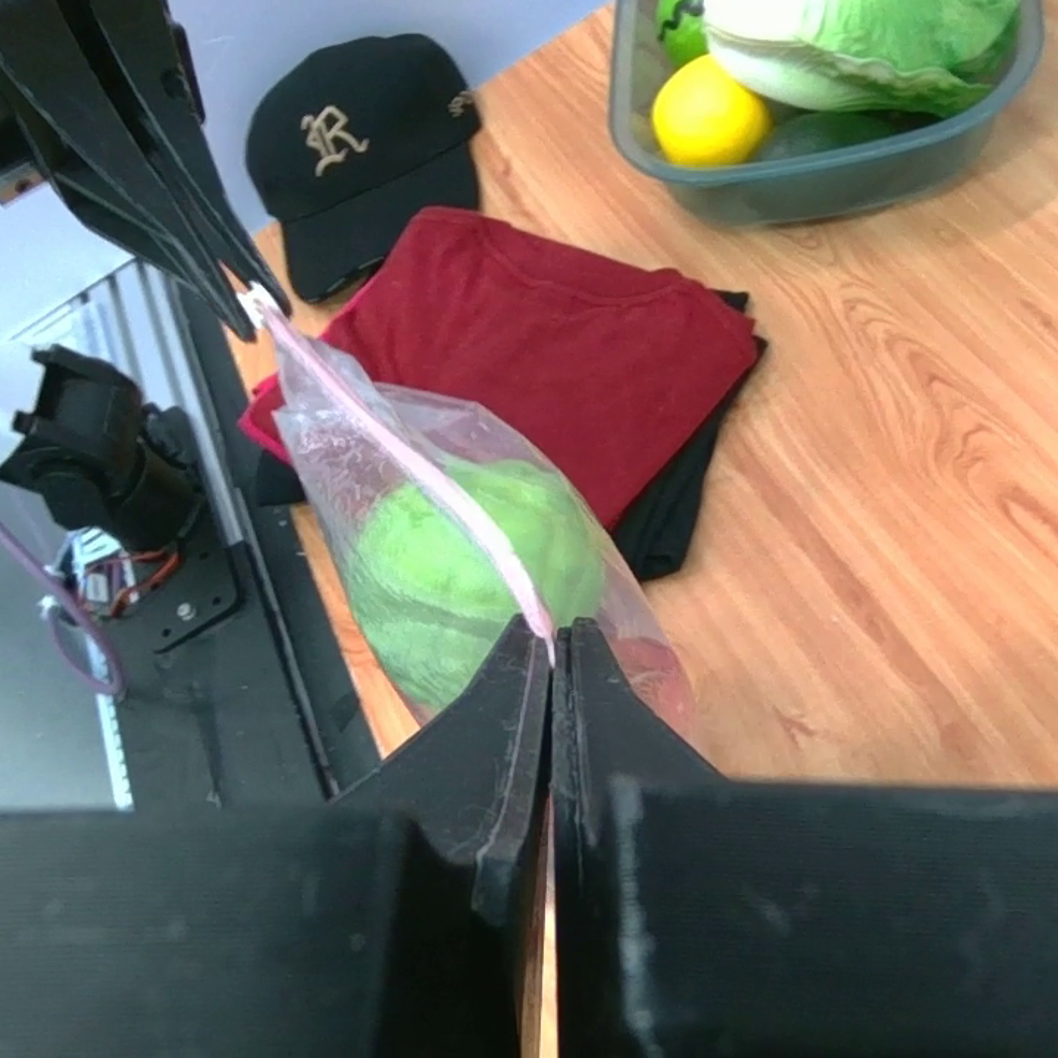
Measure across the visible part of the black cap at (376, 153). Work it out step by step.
True size ≈ 18.3 cm
Opposite edges: (262, 196), (476, 116)
Size in pixels = √((476 − 262)² + (196 − 116)²) = 228 px
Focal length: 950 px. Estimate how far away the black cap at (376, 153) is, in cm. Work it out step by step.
Distance = focal length × true size / size in pixels = 950 × 18.3 / 228 = 76.2 cm
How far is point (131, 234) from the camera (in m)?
0.328
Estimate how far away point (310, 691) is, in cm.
57.6
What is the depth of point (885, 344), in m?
0.548
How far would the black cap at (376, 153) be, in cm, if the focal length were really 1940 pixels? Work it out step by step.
Distance = focal length × true size / size in pixels = 1940 × 18.3 / 228 = 155.7 cm
